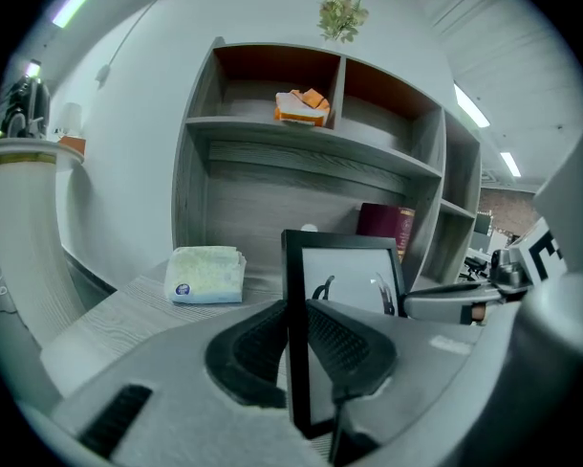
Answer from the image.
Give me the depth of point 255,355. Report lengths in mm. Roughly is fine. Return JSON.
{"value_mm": 65}

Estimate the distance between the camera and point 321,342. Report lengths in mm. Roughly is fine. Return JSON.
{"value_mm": 92}

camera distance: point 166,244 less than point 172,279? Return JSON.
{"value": false}

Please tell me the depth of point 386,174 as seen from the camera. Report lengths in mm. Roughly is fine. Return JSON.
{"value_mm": 354}

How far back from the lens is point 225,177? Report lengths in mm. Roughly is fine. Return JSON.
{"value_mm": 361}

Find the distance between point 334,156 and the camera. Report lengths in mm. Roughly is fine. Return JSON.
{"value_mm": 340}

